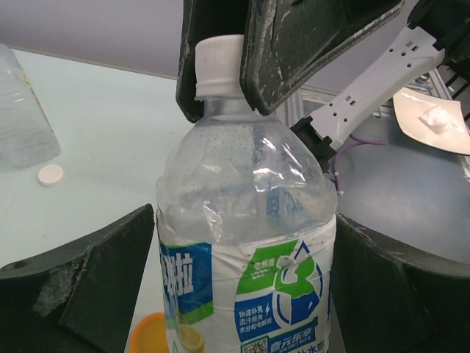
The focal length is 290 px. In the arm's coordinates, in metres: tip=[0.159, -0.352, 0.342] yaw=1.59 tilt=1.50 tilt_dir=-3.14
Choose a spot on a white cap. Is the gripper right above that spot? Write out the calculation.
White cap: at (217, 53)
Going straight down, the gripper lands at: (233, 212)
Offset right in the picture: about -0.018 m
Offset up in the picture: about 0.017 m
Picture right, in the arm's axes = (cos(yaw), sin(yaw)) = (cos(1.59), sin(1.59)) = (-0.019, 1.000)
Picture up, in the arm's axes = (-sin(yaw), cos(yaw)) = (-1.000, -0.019)
Move = offset right * picture right + offset up * picture up = -0.018 * (-0.019, 1.000) + 0.017 * (-1.000, -0.019) = (-0.017, -0.018) m
New position = tip + move = (0.159, -0.352) + (-0.017, -0.018) = (0.142, -0.370) m
Length of the move = sqrt((-0.017)^2 + (-0.018)^2) = 0.025 m
Lined up (within 0.02 m)? 0.025 >= 0.02, so no
